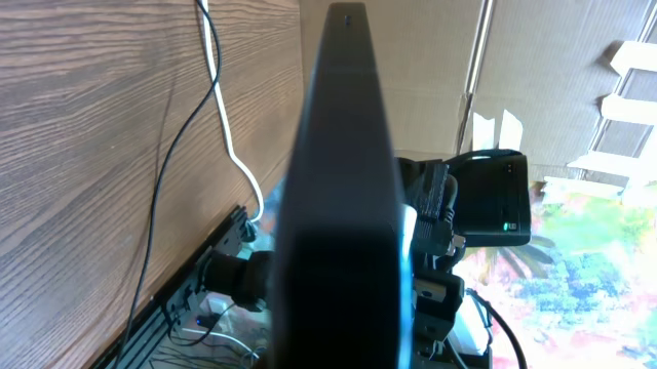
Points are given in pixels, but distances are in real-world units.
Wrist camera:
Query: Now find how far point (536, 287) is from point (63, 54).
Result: About 129.1 centimetres.
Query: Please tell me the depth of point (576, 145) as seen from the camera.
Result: About 82.4 centimetres.
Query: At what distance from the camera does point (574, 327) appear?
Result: About 112.2 centimetres.
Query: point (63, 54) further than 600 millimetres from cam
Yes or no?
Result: No.
